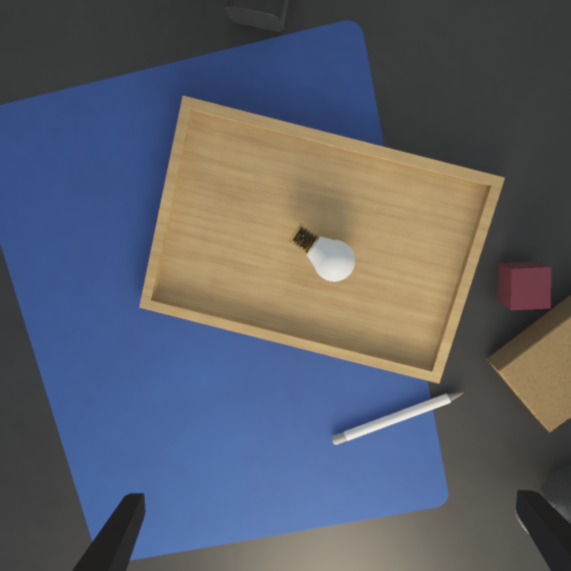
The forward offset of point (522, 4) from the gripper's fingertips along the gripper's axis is 32.6 cm.
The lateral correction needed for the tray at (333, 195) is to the right.
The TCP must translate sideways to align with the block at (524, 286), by 16.4 cm right.
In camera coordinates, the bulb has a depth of 40.8 cm.
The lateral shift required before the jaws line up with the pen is 7.9 cm right.
